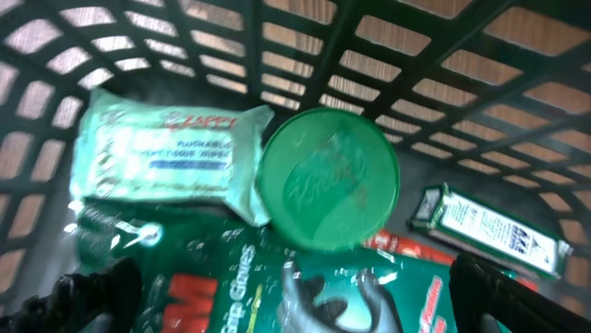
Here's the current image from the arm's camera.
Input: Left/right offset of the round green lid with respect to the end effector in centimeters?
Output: Right by 1.6 centimetres
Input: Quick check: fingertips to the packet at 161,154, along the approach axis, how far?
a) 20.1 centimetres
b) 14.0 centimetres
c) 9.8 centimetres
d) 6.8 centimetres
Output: c)
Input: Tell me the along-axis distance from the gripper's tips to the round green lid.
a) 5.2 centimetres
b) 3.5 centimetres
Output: a)
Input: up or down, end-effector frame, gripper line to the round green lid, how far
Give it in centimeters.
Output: Up by 0.7 centimetres
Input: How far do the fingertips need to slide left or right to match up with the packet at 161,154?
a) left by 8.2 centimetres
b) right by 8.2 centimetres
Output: a)
